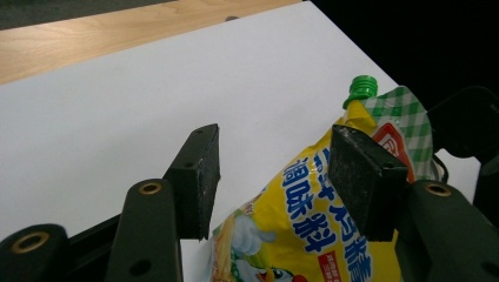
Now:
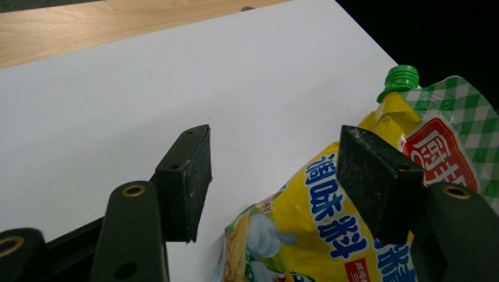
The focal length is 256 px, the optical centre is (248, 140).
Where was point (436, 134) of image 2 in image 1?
[388, 137]
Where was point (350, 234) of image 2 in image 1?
[321, 230]
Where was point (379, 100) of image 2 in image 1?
[344, 107]
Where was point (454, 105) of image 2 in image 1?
[402, 111]
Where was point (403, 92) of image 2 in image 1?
[362, 100]
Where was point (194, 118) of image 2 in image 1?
[182, 126]
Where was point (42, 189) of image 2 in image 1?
[37, 201]
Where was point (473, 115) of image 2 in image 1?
[414, 120]
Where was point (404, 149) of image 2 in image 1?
hidden
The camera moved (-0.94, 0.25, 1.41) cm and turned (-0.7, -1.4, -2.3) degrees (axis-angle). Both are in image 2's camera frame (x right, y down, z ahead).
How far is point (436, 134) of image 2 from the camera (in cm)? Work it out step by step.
Same point in image 1: (388, 137)
Lens distortion: small
Corrected for the turn = (388, 137) rotated by (0.7, 1.4, 2.3) degrees = (396, 140)
Disparity in x = 396 - 436 = -40 px
Pixels from centre = 396 - 248 = 148 px
Depth = (focal length * move right - pixels from centre * move ahead) / disparity = (256 * (-0.94) - 148 * 1.41) / (-40) = (-240.64 - 208.68) / (-40) = -449.32 / (-40) = 11.2 cm
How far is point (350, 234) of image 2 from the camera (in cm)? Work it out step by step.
Same point in image 1: (321, 230)
Lens distortion: small
Corrected for the turn = (321, 230) rotated by (0.7, 1.4, 2.3) degrees = (324, 230)
Disparity in x = 324 - 350 = -26 px
Pixels from centre = 324 - 248 = 76 px
Depth = (focal length * move right - pixels from centre * move ahead) / disparity = (256 * (-0.94) - 76 * 1.41) / (-26) = (-240.64 - 107.16) / (-26) = -347.8 / (-26) = 13.4 cm
